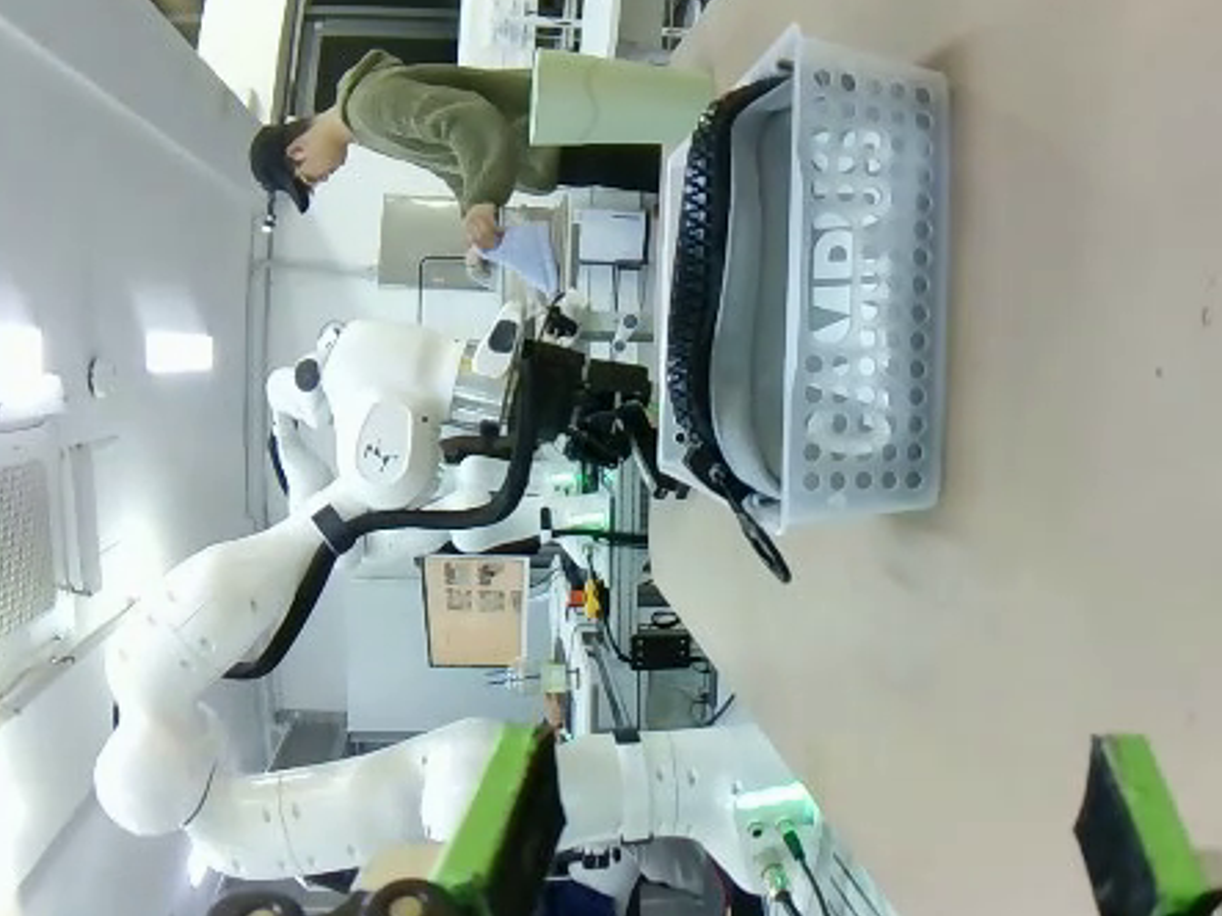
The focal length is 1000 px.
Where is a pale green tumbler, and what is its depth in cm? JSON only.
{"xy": [588, 100], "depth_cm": 82.2}
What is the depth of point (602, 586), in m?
2.33
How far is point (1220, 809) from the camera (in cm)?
25.1
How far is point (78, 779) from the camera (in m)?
2.53
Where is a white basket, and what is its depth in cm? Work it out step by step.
Pixel: (828, 371)
Endpoints: (825, 518), (837, 46)
Apparent size = sqrt((837 - 825)^2 + (518 - 46)^2) = 472 px
Real size ≈ 20.1 cm
Depth = focal length * real size / apparent size = 1000 * 20.1 / 472 = 42.6 cm
